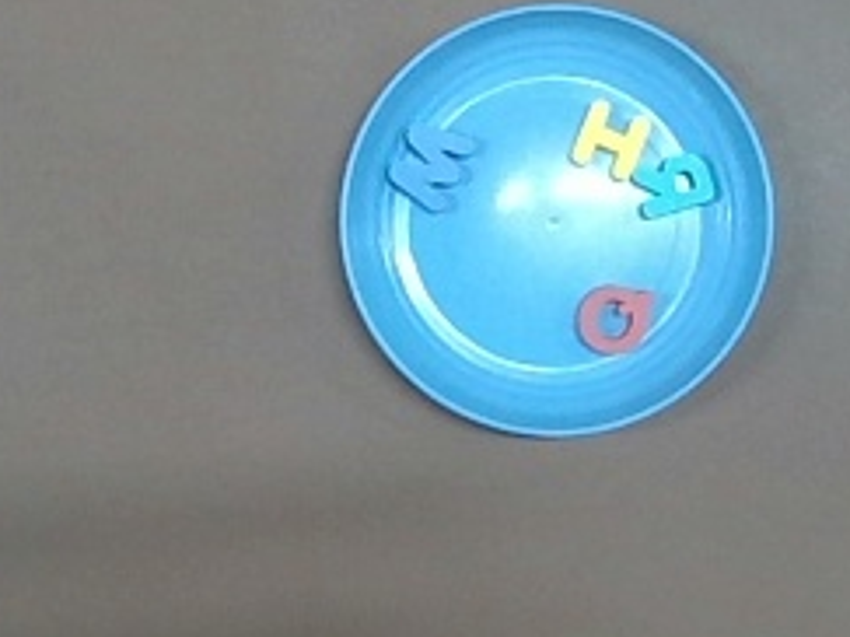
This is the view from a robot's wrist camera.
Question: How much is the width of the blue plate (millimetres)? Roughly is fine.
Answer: 197

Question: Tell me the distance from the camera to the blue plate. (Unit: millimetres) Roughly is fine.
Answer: 640

